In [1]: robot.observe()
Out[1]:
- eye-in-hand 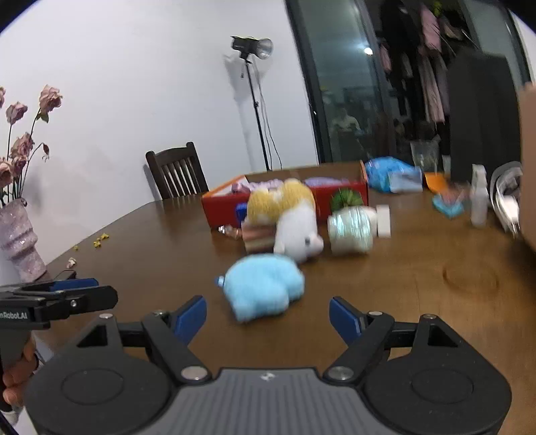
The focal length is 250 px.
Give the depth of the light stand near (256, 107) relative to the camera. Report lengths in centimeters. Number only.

171.4

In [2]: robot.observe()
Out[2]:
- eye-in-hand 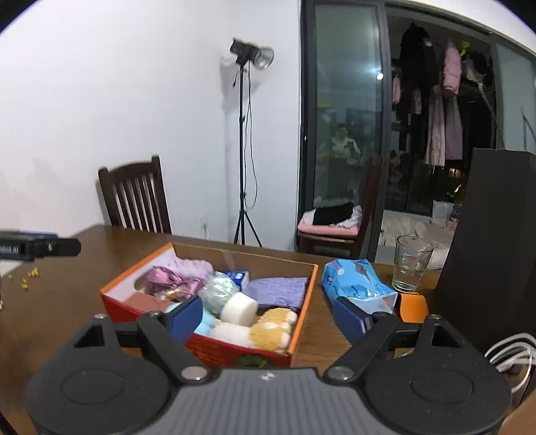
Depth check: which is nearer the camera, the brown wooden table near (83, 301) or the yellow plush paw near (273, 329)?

yellow plush paw

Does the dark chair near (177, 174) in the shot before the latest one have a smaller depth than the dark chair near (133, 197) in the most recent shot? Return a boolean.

False

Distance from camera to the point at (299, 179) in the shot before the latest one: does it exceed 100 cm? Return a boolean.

False

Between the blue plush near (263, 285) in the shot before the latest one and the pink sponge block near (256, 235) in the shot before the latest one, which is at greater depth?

pink sponge block

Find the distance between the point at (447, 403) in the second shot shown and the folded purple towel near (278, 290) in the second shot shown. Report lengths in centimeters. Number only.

39.3

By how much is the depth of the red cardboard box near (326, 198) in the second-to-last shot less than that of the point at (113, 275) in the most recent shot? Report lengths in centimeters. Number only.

10.8

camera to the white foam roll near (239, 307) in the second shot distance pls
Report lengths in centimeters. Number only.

35.7

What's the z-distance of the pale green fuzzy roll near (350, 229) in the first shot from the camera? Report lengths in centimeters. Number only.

30.7

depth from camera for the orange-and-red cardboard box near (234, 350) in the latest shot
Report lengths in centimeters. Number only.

27.0

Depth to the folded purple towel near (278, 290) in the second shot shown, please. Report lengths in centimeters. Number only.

42.5

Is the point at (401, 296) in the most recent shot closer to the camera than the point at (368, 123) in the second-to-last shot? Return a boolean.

True

